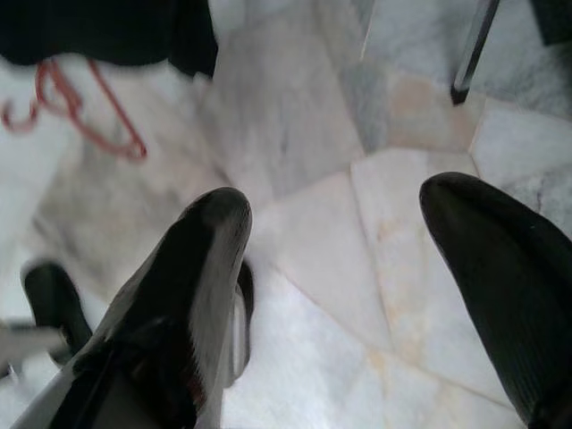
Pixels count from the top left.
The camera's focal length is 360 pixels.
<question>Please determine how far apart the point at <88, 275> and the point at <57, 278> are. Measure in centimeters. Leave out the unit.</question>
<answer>4.5</answer>
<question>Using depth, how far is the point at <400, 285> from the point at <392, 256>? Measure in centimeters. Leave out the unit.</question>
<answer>5.3</answer>
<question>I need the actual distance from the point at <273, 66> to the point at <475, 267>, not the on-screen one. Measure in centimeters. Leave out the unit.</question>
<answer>64.9</answer>
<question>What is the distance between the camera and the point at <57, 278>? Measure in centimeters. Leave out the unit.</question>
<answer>60.3</answer>
